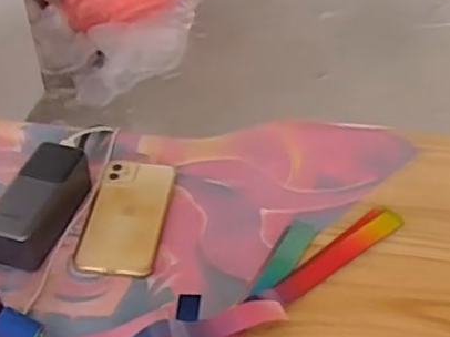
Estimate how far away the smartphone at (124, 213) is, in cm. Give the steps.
Edges: (138, 161), (108, 275)
Physical span across the line of sight ≈ 11.8 cm
Span in pixels = √((138 − 108)² + (275 − 161)²) = 118 px
Focal length ≈ 670 px
Distance = focal length × physical span / span in pixels = 670 × 11.8 / 118 = 67.0 cm
